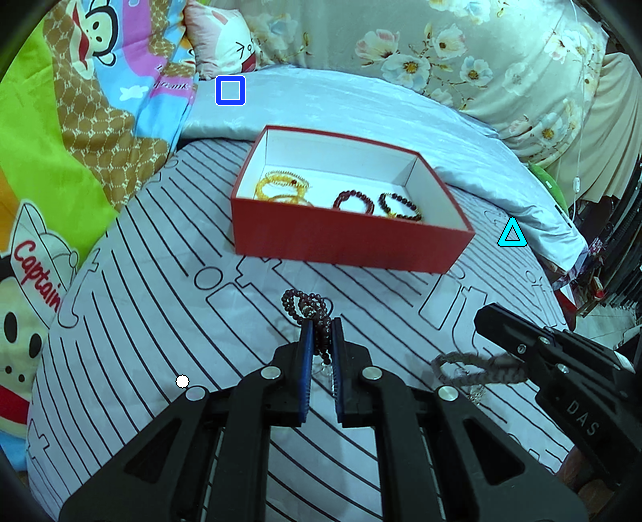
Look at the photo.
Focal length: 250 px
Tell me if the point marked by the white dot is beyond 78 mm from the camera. Yes.
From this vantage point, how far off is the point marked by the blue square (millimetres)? About 505 mm.
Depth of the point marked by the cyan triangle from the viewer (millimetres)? About 375 mm.
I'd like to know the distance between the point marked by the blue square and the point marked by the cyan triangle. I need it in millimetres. About 739 mm.
